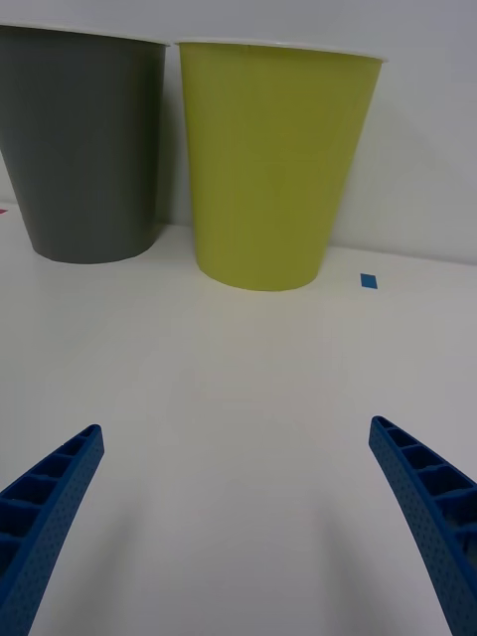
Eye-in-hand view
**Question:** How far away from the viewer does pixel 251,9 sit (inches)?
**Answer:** Approximately 17.3in

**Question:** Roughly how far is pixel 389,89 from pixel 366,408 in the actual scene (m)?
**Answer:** Approximately 0.389m

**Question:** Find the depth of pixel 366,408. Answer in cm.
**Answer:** Approximately 29.6cm

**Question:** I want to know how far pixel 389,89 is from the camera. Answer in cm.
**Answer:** Approximately 46.1cm

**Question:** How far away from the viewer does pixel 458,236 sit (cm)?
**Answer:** Approximately 54.4cm

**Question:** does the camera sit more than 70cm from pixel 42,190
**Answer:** No

